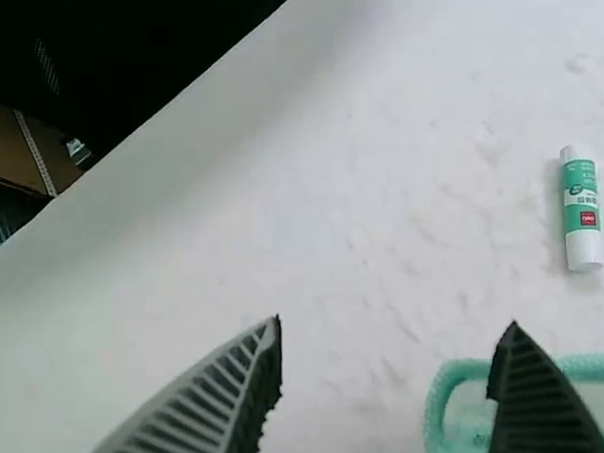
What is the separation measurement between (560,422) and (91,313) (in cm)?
42.9

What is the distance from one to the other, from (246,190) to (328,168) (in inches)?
2.90

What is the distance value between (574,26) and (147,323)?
1.324 feet

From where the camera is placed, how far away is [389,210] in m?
0.38

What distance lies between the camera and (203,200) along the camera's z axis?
44.6cm

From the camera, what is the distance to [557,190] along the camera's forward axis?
340 mm

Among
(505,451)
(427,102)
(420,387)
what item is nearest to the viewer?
(505,451)

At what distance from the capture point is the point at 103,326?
1.430ft

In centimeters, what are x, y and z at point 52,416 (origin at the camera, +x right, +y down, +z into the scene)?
(-20.7, 15.8, 42.2)

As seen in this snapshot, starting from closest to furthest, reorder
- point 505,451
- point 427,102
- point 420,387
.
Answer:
point 505,451 < point 420,387 < point 427,102

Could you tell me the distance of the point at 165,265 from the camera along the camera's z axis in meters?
0.44

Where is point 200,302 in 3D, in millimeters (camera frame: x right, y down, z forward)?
(-82, 61, 410)

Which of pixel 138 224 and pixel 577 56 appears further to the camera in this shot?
pixel 138 224

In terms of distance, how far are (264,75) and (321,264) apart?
195 millimetres

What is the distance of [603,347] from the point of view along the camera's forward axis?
297 mm

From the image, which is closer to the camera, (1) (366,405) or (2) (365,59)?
(1) (366,405)

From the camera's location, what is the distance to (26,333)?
0.47m

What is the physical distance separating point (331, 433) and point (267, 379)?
9.65 inches

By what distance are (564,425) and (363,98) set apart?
1.205 feet

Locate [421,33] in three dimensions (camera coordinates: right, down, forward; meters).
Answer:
(0.099, -0.160, 0.426)

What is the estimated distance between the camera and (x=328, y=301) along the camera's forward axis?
370 millimetres

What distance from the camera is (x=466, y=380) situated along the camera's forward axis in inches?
12.32
